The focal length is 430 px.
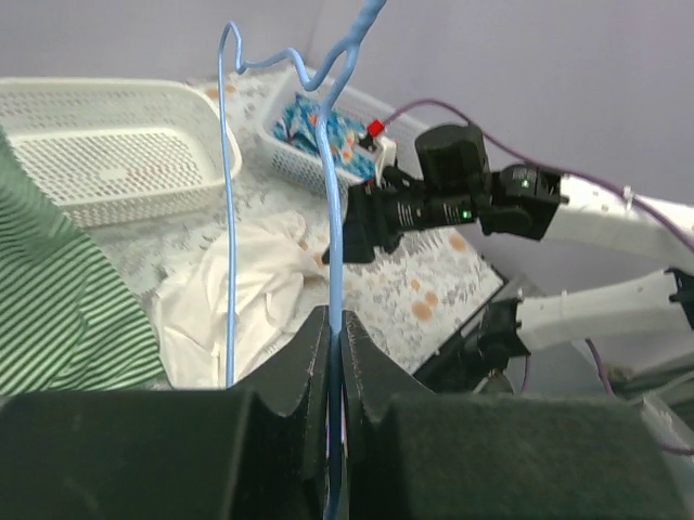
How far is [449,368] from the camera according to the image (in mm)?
702

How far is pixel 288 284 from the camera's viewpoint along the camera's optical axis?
659mm

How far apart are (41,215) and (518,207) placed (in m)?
0.506

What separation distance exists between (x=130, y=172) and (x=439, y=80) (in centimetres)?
61.5

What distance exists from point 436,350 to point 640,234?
36.6cm

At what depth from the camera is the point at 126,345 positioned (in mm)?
508

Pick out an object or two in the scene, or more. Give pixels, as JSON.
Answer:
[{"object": "hanger wire", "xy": [332, 185]}]

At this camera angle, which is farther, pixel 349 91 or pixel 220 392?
pixel 349 91

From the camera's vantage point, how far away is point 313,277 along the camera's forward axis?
710 millimetres

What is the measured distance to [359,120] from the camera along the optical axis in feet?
2.951

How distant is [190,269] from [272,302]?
0.131 metres

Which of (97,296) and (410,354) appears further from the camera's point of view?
(410,354)

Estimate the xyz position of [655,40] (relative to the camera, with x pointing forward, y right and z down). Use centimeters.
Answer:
(61.6, 46.4, -32.7)

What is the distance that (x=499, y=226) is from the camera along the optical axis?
47.8 centimetres

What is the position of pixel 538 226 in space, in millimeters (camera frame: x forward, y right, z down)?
(469, 222, -41)

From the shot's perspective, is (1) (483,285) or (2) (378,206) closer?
(2) (378,206)

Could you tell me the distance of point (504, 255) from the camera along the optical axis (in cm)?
93.3

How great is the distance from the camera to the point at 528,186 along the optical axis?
45.7cm
